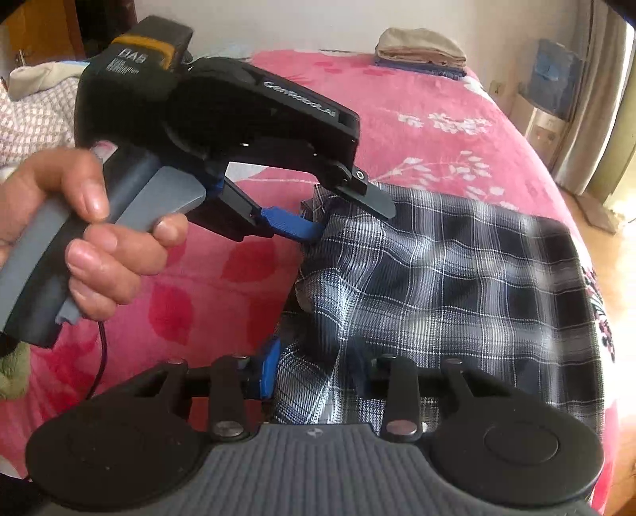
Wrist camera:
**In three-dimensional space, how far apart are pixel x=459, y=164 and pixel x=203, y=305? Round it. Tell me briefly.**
Pixel x=459, y=164 and pixel x=203, y=305 are 32 cm apart.

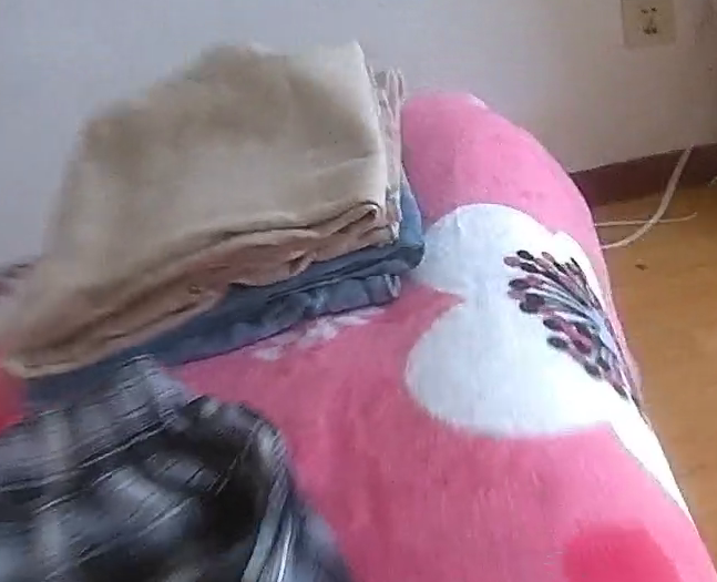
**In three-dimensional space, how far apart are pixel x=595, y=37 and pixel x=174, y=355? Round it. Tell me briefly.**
Pixel x=595, y=37 and pixel x=174, y=355 are 109 cm apart.

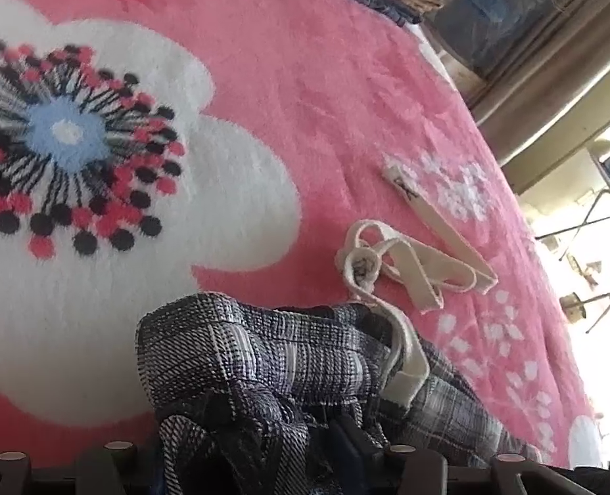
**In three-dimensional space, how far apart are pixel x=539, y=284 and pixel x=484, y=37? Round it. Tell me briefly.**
Pixel x=539, y=284 and pixel x=484, y=37 are 138 cm apart.

